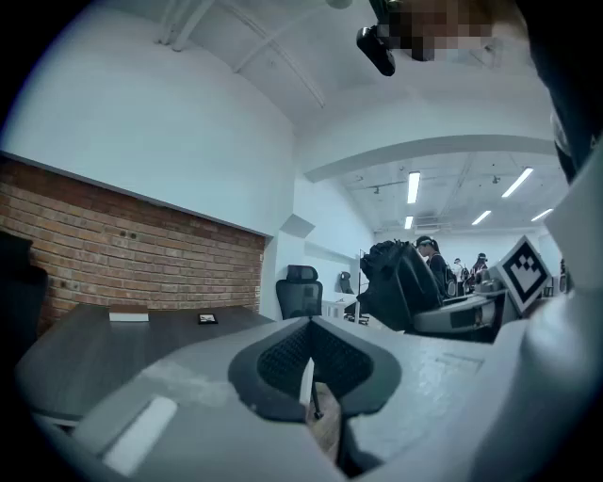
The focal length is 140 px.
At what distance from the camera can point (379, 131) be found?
99.4 centimetres

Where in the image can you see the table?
(95,345)

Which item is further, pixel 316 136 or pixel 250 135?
pixel 316 136

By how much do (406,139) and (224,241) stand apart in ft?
5.565

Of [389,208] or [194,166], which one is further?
[389,208]

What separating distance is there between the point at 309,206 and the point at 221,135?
104.0 cm

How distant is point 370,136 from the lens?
103.8 cm

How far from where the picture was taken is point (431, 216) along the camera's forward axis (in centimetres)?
380.4

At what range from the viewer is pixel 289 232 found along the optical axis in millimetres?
1414

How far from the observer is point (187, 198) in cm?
72.3

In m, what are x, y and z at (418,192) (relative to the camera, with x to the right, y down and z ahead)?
(2.865, -1.251, 2.866)

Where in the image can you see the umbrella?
[396,282]

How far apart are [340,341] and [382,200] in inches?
160.07

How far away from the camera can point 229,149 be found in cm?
95.7

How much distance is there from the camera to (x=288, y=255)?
137.9 cm

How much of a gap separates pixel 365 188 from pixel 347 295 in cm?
243.2

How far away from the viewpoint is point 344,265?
9.941 ft

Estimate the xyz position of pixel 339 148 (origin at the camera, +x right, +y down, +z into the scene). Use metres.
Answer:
(0.349, -0.922, 1.215)

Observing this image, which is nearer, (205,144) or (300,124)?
(205,144)
